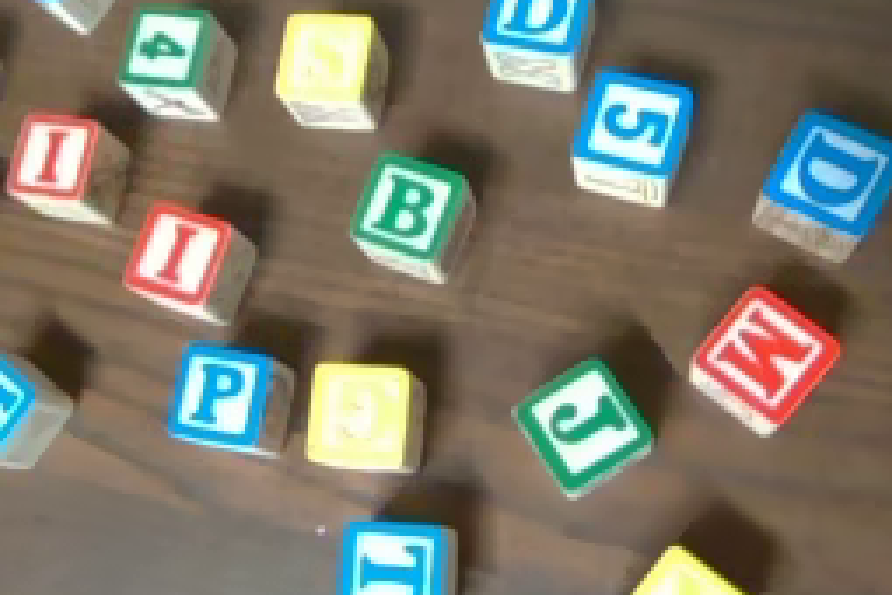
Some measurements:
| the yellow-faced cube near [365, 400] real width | 3.4 cm. |
